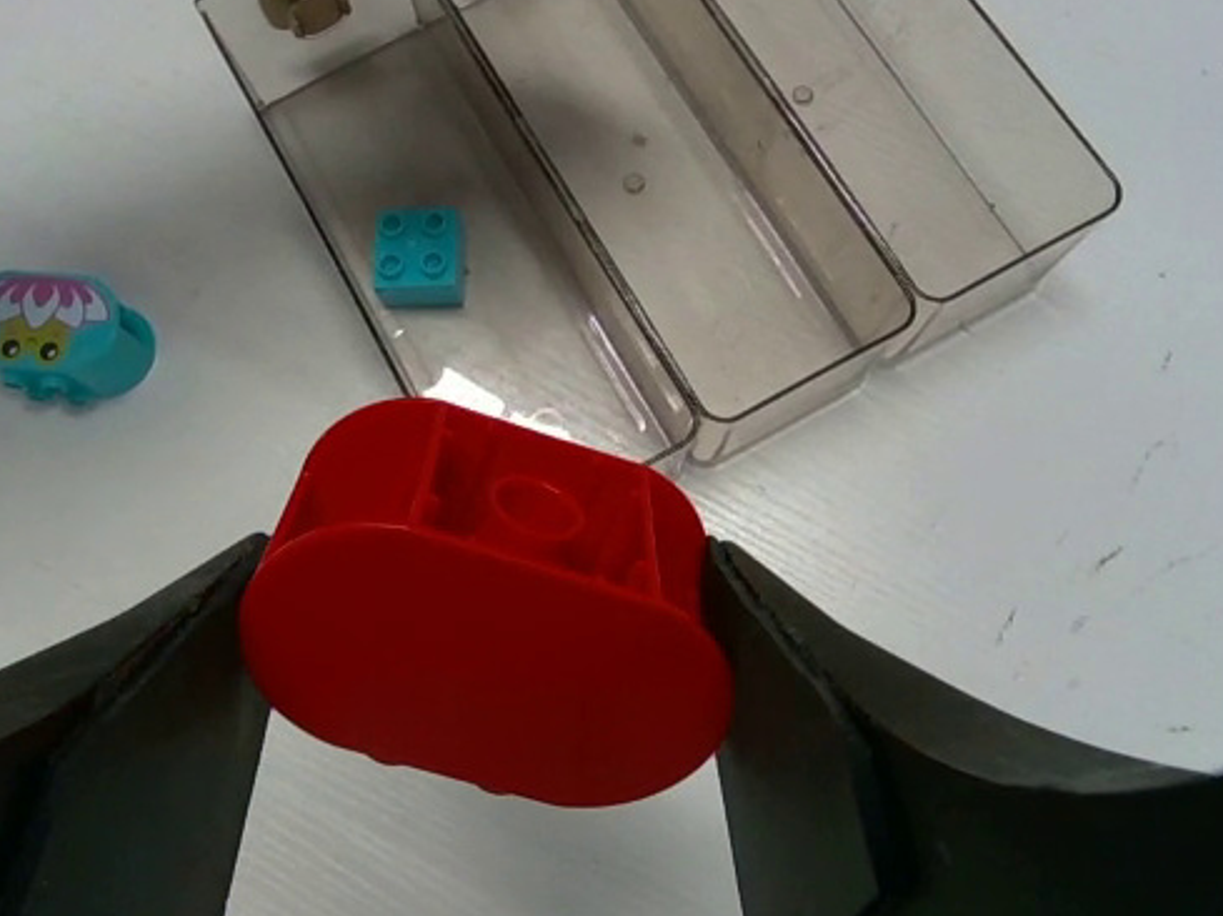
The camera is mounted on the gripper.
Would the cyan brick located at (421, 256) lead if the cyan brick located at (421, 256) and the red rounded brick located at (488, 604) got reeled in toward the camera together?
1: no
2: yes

1

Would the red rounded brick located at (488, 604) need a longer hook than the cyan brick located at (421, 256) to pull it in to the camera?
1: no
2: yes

1

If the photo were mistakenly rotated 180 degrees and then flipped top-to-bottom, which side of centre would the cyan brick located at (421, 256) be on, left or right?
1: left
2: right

2

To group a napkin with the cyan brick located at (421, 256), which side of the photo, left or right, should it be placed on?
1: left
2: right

1

